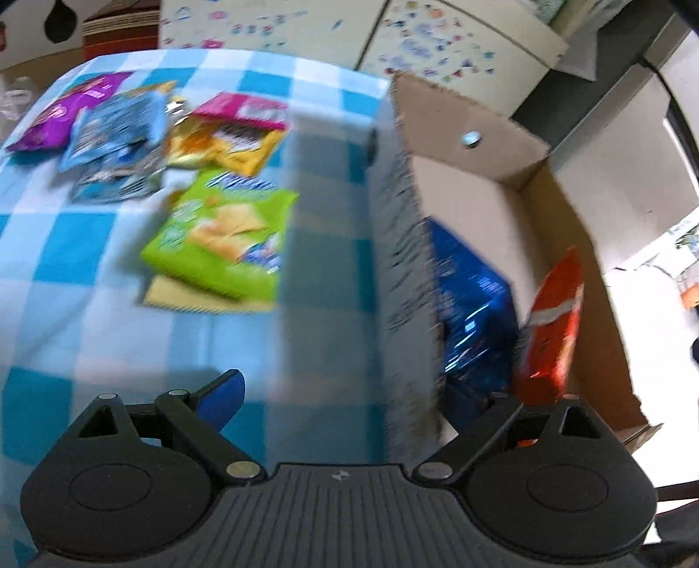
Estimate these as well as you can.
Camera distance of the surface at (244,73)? About 11.0in
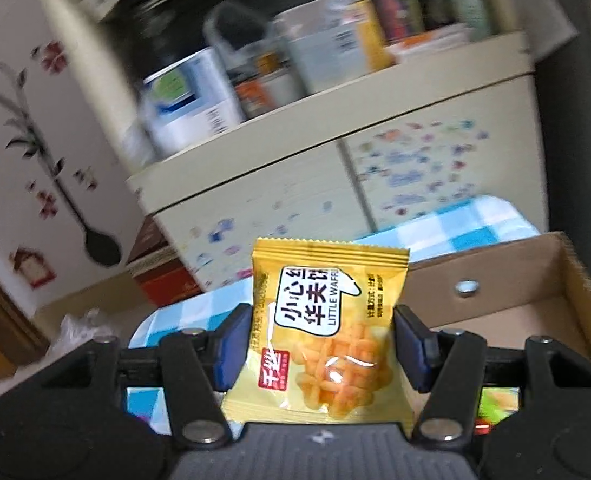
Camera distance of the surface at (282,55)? About 18.7in
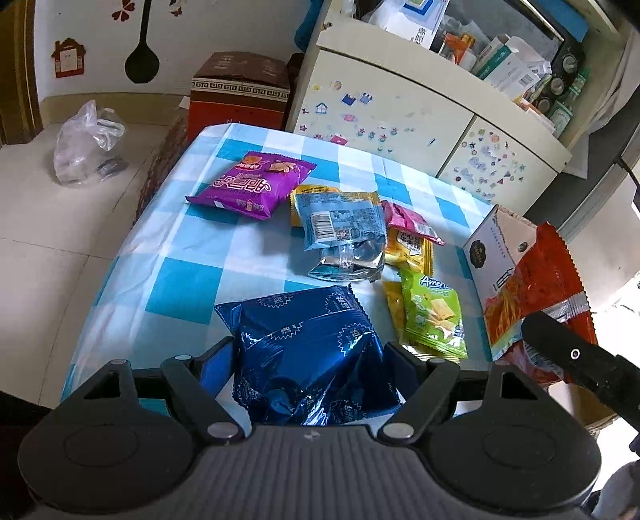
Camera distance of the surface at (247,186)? About 10.6in
